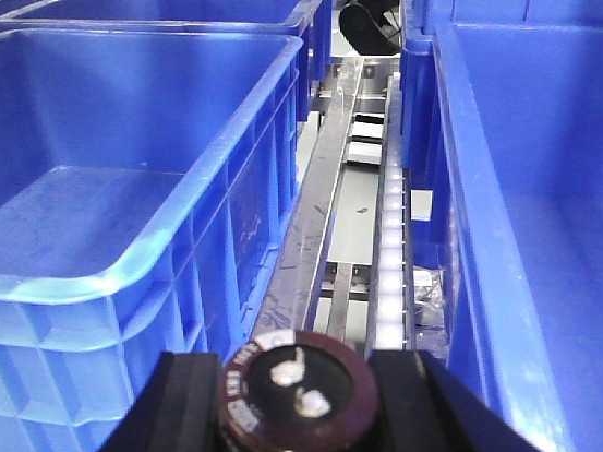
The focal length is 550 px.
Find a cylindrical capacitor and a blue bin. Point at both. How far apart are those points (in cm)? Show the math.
Cylindrical capacitor: at (299, 393), depth: about 9.6 cm
Blue bin: at (120, 168), depth: about 65.5 cm
Difference in the image plane: about 23.3 cm
Depth difference = 65.5 - 9.6 = 55.9 cm
Distance = sqrt(difference in the image plane^2 + depth difference^2) = sqrt(23.3^2 + 55.9^2) = 60.6 cm
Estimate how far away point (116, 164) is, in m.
0.656
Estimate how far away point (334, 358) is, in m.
0.103
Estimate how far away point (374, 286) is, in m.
0.504
